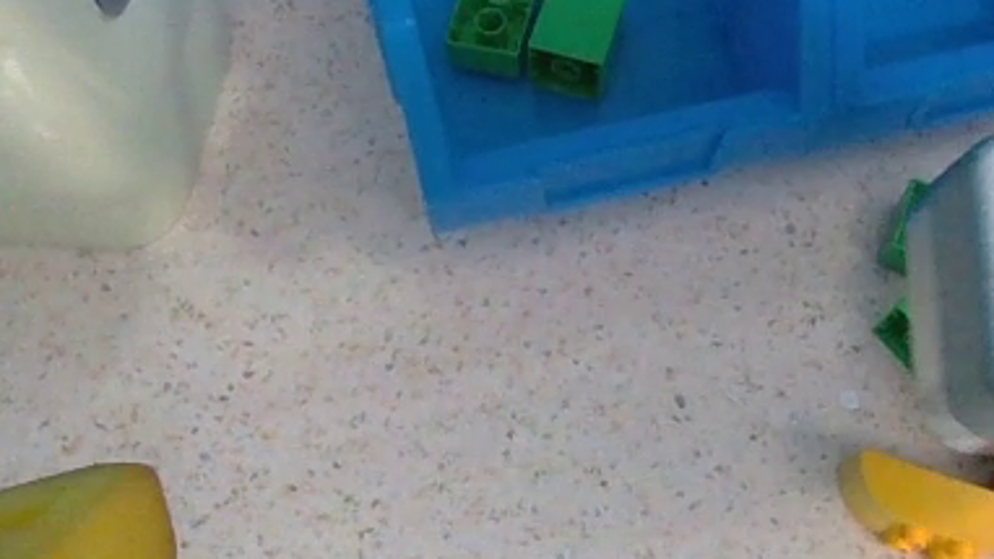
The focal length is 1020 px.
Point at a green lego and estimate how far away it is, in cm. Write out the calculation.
Pixel: (576, 29)
Opposite edges: (535, 26), (612, 43)
Span in pixels = sqrt((612 - 535)**2 + (43 - 26)**2) = 79 px
True span ~ 3.2 cm
Distance from the camera = focal length * true span / span in pixels = 1020 * 3.2 / 79 = 41.3 cm
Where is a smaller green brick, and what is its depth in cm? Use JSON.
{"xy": [888, 323], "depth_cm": 38.7}
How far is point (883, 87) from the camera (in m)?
0.384
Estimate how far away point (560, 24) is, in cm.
41.5
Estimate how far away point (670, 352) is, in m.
0.388
